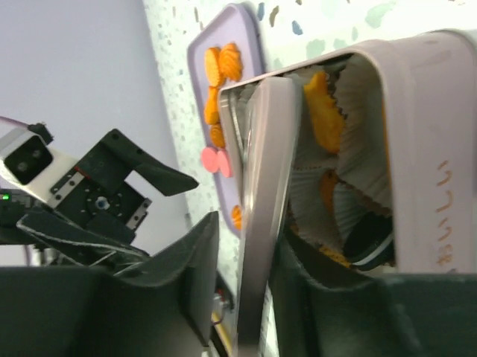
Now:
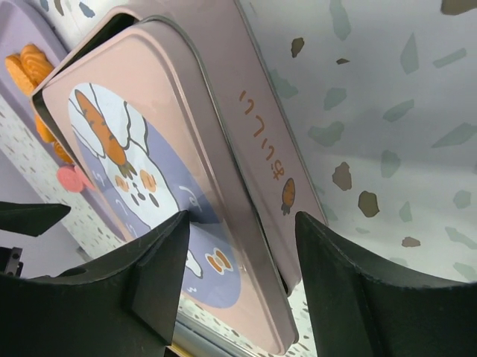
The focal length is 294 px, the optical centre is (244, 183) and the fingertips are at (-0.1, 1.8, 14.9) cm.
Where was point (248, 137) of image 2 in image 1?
[429, 210]
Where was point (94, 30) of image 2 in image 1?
[314, 59]
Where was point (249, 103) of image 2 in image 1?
[445, 175]
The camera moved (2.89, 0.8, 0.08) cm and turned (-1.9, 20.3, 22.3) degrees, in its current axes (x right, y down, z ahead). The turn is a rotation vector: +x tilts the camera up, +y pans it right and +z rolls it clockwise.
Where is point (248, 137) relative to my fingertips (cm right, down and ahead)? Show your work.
In image 1: (429, 210)
Lens distortion: small
Without the rotation = (429, 210) rotated by (1.9, -20.3, -22.3) degrees = (303, 153)
Parallax in x = 303 − 248 = 55 px
Pixels from centre = 303 − 244 = 59 px
Depth = (focal length × move right − pixels from centre × move ahead) / parallax = (294 × 2.89 − 59 × 0.08) / 55 = (849.66 − 4.72) / 55 = 844.94 / 55 = 15.4 cm
Right of the camera = (x − centre x) × depth / focal length = (248 − 244) × 15.4 / 294 = 0.2 cm
Down from the camera = (y − centre y) × depth / focal length = (137 − 183) × 15.4 / 294 = -2.4 cm
From the fingertips = (right, down, depth) − fingertips = (0.2, -2.4, 15.4) − (-0.1, 1.8, 14.9) = (0.3, -4.2, 0.5) cm
Between the fingers? no
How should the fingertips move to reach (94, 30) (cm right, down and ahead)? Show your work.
In image 1: (314, 59)
Lens distortion: small
Without the rotation = (314, 59) rotated by (1.9, -20.3, -22.3) degrees = (156, 49)
Parallax in x = 156 − 94 = 62 px
Pixels from centre = 156 − 244 = -88 px
Depth = (focal length × move right − pixels from centre × move ahead) / parallax = (294 × 2.89 − (-88) × 0.08) / 62 = (849.66 − (-7.04)) / 62 = 856.7 / 62 = 13.8 cm
Right of the camera ≈ -7.2 cm
Down from the camera ≈ -7.3 cm
From the fingertips = (right, down, depth) − fingertips = (-7.2, -7.3, 13.8) − (-0.1, 1.8, 14.9) = (-7.1, -9.1, -1.1) cm
Between the fingers? no
